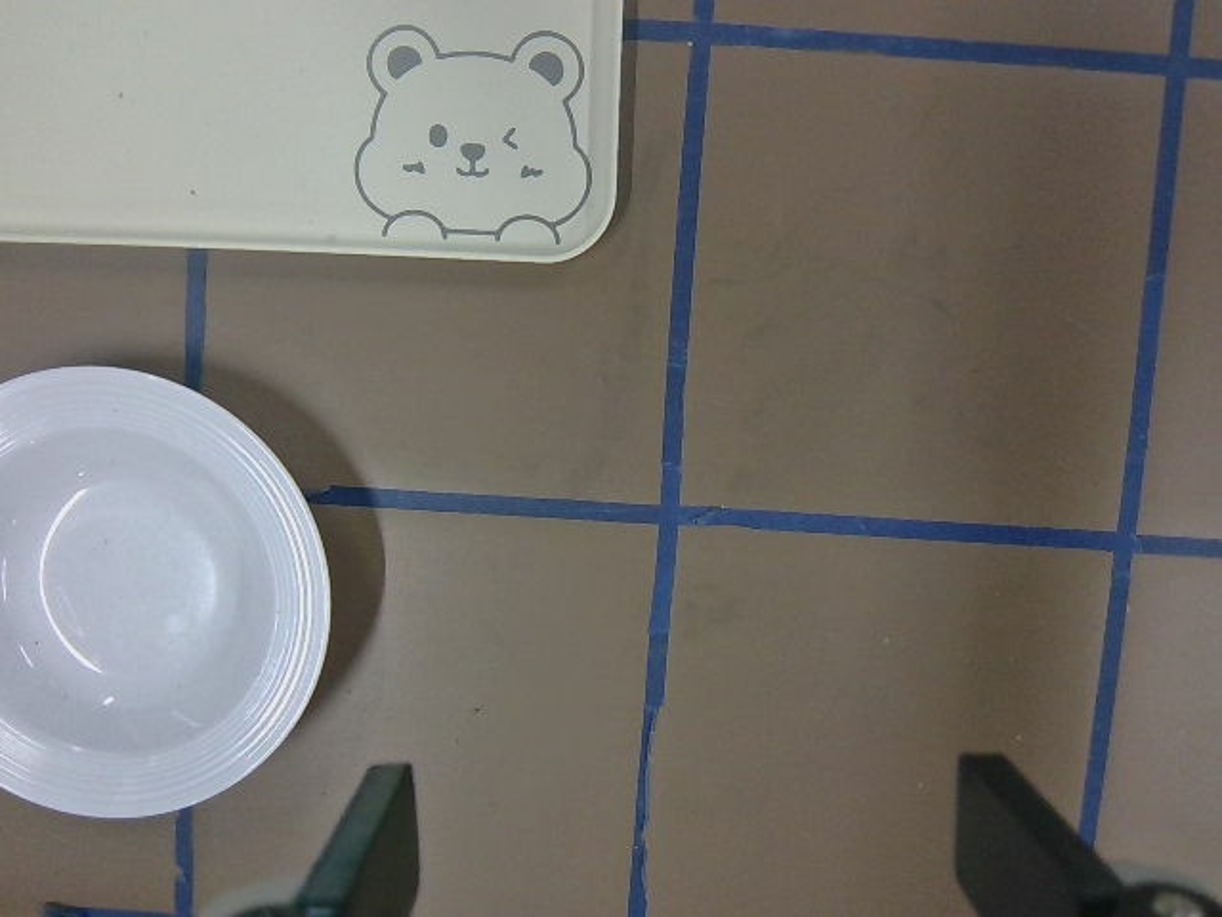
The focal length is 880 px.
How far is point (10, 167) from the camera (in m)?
0.433
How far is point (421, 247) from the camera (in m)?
0.439
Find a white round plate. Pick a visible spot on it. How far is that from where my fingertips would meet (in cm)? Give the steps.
Where the fingertips would meet: pixel (682, 784), depth ≈ 16.0 cm
White round plate: pixel (167, 593), depth ≈ 45.1 cm
Forward = object depth − fingertip depth = 45.1 − 16.0 = 29.1 cm
Right of the fingertips ≈ -24.4 cm
Down from the fingertips ≈ 1.2 cm
Distance = √(forward² + right² + down²) = √(29.1² + (-24.4)² + 1.2²) = 38.0 cm
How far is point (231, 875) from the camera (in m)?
0.472
